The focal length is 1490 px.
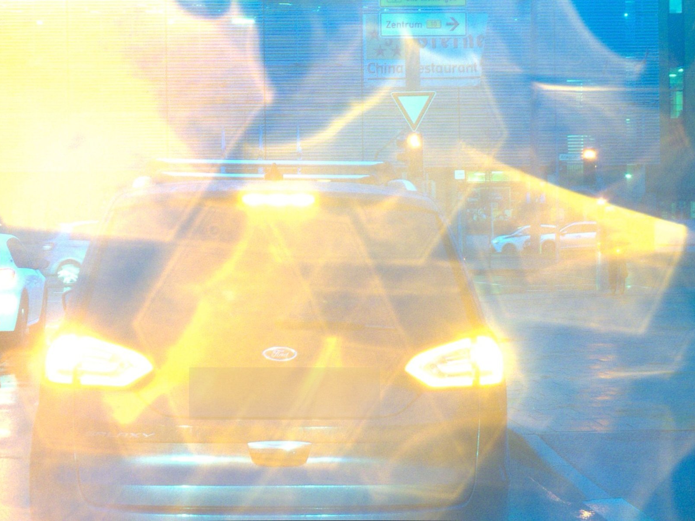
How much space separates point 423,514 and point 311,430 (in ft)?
1.58

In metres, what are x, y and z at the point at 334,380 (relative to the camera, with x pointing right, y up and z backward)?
(-0.04, -0.41, -5.10)

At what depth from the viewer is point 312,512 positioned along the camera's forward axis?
5.06 metres

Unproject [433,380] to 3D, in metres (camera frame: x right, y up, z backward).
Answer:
(0.30, -0.41, -5.17)

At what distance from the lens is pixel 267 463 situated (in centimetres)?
505

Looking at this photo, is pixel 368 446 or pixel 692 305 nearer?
pixel 368 446

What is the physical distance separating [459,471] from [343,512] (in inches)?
17.3

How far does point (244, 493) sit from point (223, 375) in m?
0.40

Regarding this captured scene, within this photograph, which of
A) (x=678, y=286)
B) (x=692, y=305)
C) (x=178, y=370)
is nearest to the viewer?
(x=178, y=370)

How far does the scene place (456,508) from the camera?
5.11 metres

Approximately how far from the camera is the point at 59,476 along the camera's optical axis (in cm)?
512

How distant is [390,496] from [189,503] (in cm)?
69

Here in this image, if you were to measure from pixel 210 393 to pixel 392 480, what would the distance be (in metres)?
0.70

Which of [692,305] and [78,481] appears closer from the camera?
[78,481]

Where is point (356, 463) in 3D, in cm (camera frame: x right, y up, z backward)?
(3, -68, -506)

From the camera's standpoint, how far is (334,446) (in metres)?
5.08

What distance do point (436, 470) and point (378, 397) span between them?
1.09ft

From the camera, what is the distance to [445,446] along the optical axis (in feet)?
16.8

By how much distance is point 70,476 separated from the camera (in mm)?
5115

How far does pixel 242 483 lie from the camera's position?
16.6 ft

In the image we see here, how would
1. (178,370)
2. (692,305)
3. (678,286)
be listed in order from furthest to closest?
(678,286)
(692,305)
(178,370)

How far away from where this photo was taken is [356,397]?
16.8 ft

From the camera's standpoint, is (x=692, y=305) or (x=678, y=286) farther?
(x=678, y=286)
